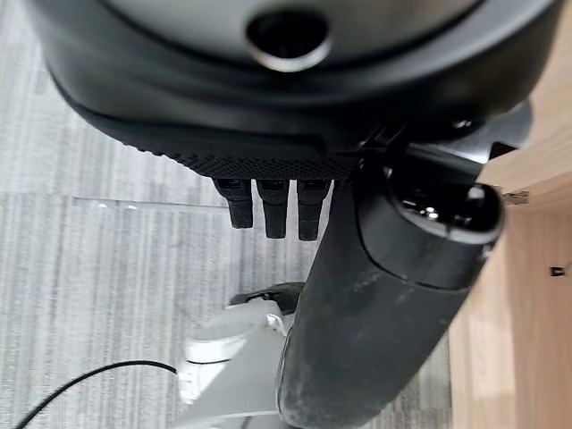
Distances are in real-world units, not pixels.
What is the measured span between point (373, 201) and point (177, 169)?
0.593m

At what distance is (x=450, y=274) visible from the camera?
0.061 metres

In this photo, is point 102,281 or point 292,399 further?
point 102,281

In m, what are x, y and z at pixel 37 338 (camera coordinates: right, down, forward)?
(-0.484, 0.211, 0.503)

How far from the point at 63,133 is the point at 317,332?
2.314 ft

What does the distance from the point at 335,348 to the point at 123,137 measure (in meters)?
0.080

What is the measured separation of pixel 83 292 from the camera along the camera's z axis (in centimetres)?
52.5

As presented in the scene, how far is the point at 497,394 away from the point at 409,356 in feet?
2.277

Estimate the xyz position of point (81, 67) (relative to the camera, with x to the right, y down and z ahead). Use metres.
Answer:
(-0.038, -0.028, 0.047)

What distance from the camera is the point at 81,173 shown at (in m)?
0.549

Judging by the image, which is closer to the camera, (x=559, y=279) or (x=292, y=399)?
(x=292, y=399)

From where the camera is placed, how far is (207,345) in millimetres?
298

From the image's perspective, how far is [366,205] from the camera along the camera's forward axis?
65mm

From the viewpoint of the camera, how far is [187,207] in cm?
57.2

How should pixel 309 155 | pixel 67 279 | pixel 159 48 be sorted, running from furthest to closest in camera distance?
pixel 67 279, pixel 309 155, pixel 159 48

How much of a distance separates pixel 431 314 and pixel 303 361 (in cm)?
4.9

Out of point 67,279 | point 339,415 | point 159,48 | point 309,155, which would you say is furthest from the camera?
point 67,279

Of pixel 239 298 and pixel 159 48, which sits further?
pixel 239 298

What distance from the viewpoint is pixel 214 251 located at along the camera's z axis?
569mm

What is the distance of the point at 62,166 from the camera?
0.545 m

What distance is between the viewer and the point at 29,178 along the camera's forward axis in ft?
1.745

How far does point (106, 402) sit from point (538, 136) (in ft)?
2.787

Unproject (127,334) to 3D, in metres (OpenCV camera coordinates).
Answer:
(-0.330, 0.212, 0.528)
